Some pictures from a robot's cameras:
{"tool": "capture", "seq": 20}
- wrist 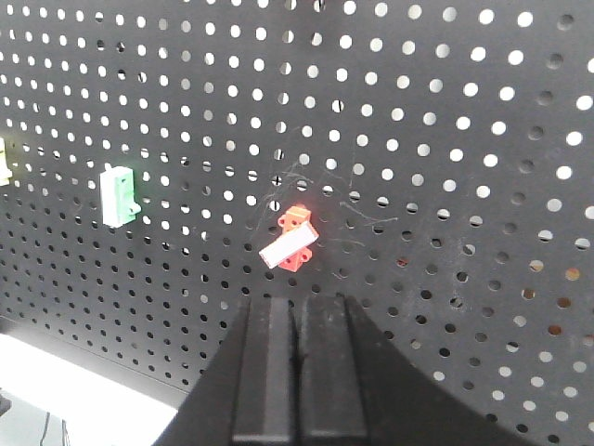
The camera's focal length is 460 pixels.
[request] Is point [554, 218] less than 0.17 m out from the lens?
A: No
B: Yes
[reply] A
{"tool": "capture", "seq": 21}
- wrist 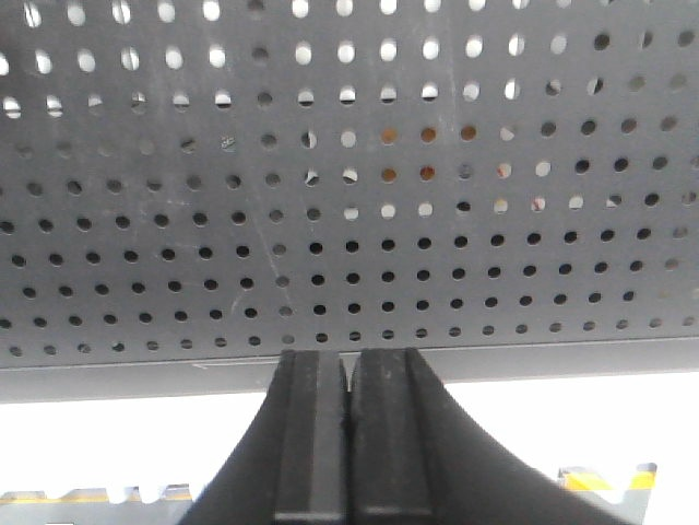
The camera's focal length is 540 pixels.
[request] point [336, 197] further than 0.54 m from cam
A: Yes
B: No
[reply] B
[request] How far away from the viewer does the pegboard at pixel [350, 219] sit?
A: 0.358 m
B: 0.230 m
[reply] B
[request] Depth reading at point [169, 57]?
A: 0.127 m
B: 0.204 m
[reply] B
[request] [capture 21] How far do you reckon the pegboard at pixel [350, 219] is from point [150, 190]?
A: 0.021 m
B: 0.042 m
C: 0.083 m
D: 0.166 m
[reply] C
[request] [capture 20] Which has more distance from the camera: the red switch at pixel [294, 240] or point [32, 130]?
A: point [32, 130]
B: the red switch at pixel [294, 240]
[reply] A
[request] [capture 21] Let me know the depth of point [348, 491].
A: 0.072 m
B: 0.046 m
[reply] A
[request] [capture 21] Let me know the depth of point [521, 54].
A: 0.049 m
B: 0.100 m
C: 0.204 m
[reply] C
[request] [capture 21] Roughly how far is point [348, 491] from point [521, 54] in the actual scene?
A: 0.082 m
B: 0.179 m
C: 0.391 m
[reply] B
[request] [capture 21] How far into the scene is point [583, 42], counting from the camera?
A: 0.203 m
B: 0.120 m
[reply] A
